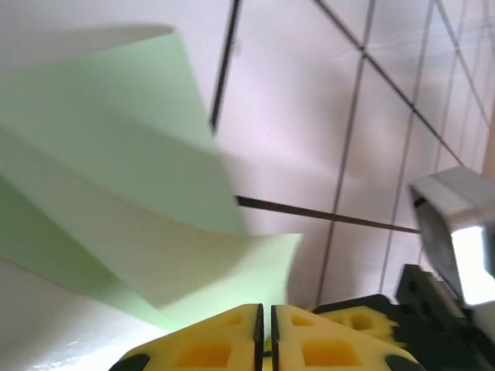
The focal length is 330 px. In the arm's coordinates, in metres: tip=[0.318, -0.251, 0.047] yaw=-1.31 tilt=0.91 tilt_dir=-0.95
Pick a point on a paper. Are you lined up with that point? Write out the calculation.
Paper: pixel (116, 115)
Where the gripper would land if lowered vertically: (186, 282)
Gap right in the picture ≈ -0.022 m
Gap up in the picture ≈ 0.058 m
Picture right, in the arm's axes = (cos(yaw), sin(yaw)) = (cos(-1.31), sin(-1.31)) = (0.258, -0.966)
Picture up, in the arm's axes = (-sin(yaw), cos(yaw)) = (0.966, 0.258)
Move = gap right × picture right + gap up × picture up = -0.022 × (0.258, -0.966) + 0.058 × (0.966, 0.258) = (0.050, 0.036) m
Target = tip + move = (0.318, -0.251) + (0.050, 0.036) = (0.368, -0.215) m
Distance to move = √(0.050² + 0.036²) = 0.062 m
Lined up (within 0.02 m)? 0.062 ≥ 0.02, so no
